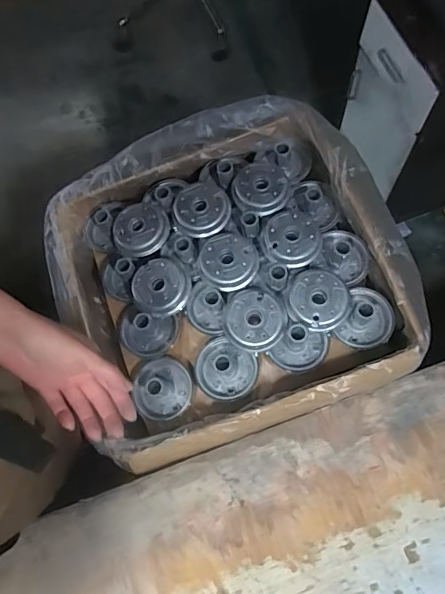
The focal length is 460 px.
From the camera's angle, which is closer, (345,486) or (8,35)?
(345,486)

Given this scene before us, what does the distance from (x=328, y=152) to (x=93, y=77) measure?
1.474m

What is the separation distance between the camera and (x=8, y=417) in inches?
17.41

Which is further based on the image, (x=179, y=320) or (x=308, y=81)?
(x=308, y=81)

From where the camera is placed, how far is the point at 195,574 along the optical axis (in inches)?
22.14

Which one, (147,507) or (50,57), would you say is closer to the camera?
(147,507)

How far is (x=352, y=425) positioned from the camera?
613 mm

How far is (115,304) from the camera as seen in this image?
0.749m

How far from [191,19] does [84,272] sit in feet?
4.558

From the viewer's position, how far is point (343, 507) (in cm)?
57.9

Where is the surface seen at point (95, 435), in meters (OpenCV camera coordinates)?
(-0.128, 0.139, 0.465)

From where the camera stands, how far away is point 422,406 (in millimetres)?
617

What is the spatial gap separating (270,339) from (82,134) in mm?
1386

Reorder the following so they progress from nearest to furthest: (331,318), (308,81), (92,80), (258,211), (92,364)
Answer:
1. (92,364)
2. (331,318)
3. (258,211)
4. (92,80)
5. (308,81)

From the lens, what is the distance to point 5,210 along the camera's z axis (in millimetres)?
1706

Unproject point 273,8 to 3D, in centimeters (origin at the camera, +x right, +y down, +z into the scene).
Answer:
(21.4, -120.8, 193.7)

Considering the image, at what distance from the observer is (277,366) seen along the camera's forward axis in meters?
0.679

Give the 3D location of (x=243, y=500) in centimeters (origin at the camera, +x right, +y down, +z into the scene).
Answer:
(2.6, 26.0, 59.1)

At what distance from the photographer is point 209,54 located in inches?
69.09

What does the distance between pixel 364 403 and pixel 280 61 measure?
182.0 centimetres

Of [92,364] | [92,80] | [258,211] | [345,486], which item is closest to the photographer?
[92,364]

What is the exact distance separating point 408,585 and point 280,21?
206.4 centimetres

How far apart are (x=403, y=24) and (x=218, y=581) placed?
112.6 centimetres
